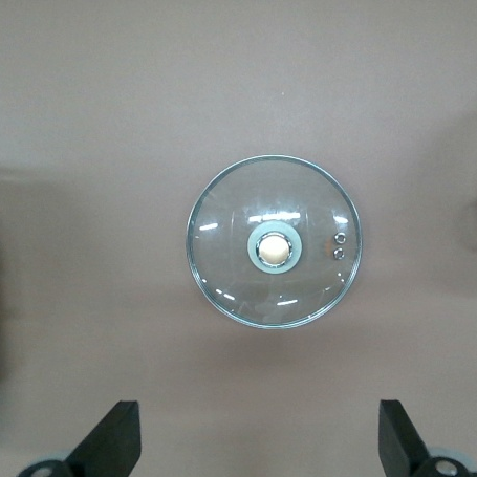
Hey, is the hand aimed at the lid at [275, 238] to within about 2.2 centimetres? No.
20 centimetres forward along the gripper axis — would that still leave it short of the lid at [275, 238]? Yes.
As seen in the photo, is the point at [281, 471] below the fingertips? Yes.
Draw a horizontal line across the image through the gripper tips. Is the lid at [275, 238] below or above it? Above.
